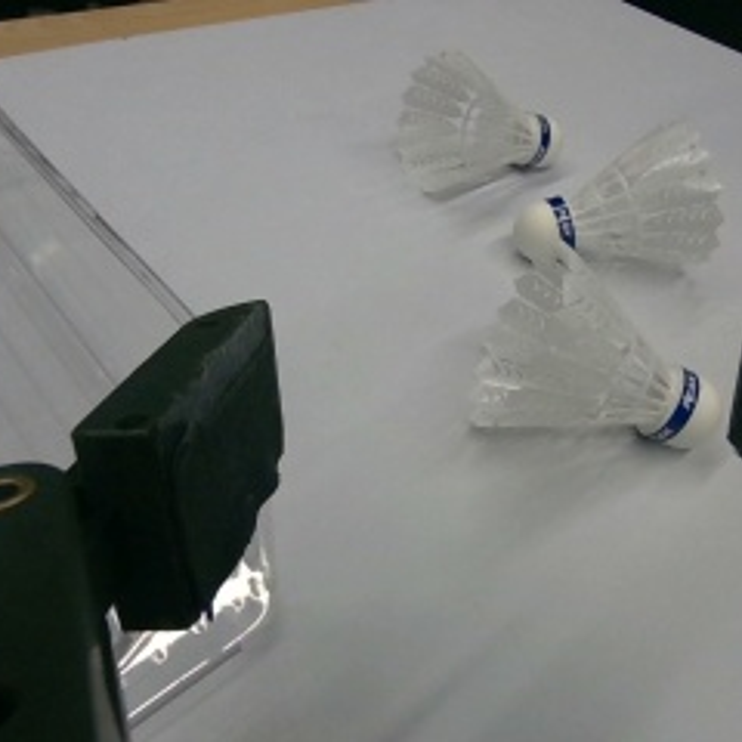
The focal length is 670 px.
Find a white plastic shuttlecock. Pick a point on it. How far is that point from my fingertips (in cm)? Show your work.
Where the fingertips would meet: at (520, 383), depth: about 11.2 cm
White plastic shuttlecock: at (468, 137), depth: about 32.8 cm
Forward = object depth - fingertip depth = 32.8 - 11.2 = 21.6 cm
Right of the fingertips: about -0.6 cm
Down from the fingertips: about -11.6 cm
Distance = sqrt(forward^2 + right^2 + down^2) = sqrt(21.6^2 + (-0.6)^2 + (-11.6)^2) = 24.5 cm
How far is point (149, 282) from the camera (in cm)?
13.8
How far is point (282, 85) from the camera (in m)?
0.38
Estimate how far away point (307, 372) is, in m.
0.23
